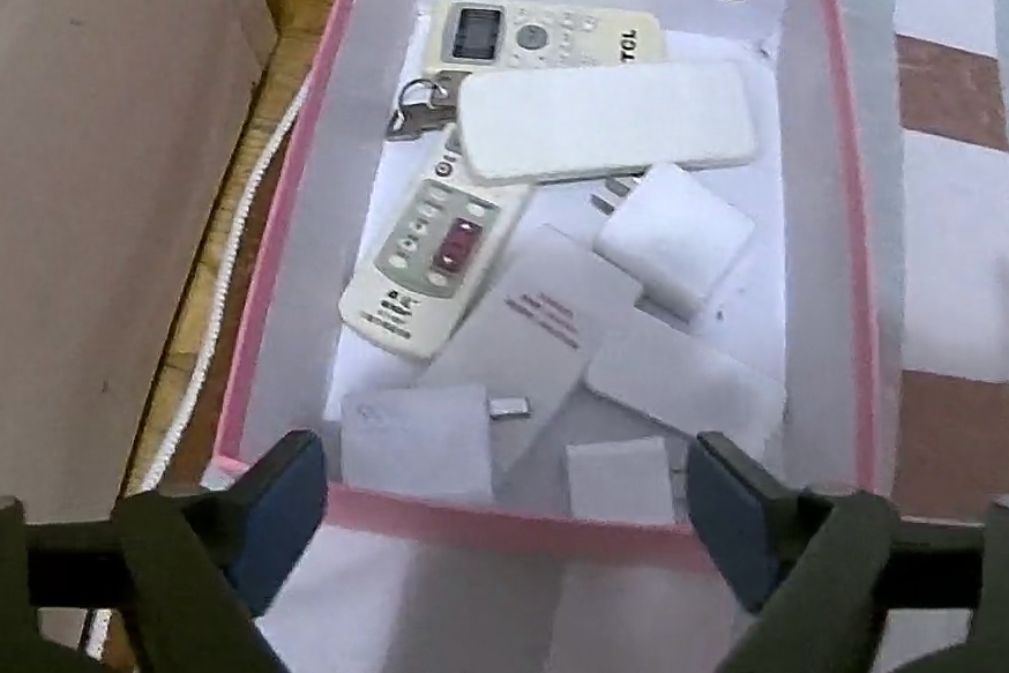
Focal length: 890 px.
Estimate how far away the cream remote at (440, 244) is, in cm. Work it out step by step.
True span ~ 9.2 cm
Edges: (376, 343), (480, 184)
Span in pixels = sqrt((480 - 376)**2 + (343 - 184)**2) = 190 px
Depth = focal length * true span / span in pixels = 890 * 9.2 / 190 = 43.1 cm
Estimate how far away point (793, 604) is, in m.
0.079
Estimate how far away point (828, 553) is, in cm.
8.9
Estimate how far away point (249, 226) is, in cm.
45.1
